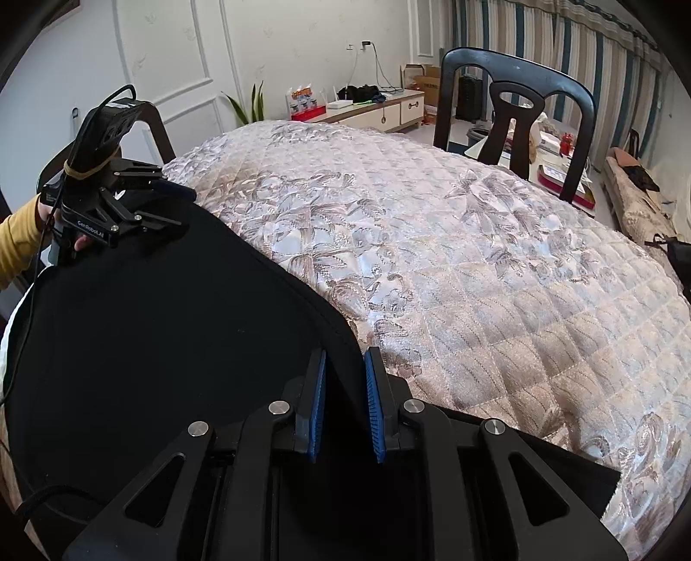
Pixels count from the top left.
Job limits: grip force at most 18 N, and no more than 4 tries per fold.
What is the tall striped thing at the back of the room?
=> It is a curtain.
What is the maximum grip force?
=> The maximum grip force is 18 N.
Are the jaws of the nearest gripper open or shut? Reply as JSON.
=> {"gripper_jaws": "open"}
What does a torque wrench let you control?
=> How tightly a fastener is turned
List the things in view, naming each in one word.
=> Gripper, fabric, tablecloth, chair, curtain, cabinet, plant, cable, hand
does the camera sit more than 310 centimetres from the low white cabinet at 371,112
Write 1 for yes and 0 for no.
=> 0
